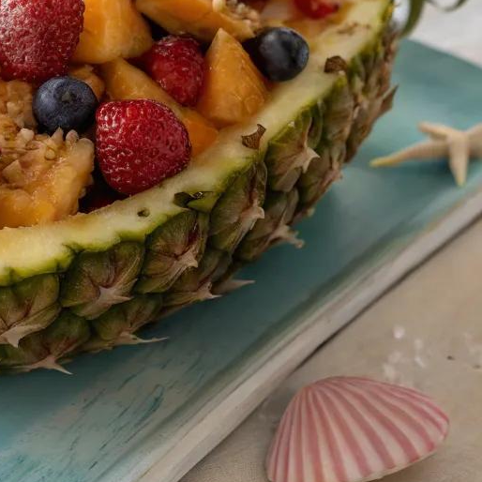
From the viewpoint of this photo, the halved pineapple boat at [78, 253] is 54.8 centimetres away.
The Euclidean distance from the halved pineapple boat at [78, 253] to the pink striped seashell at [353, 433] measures 8.8 centimetres.
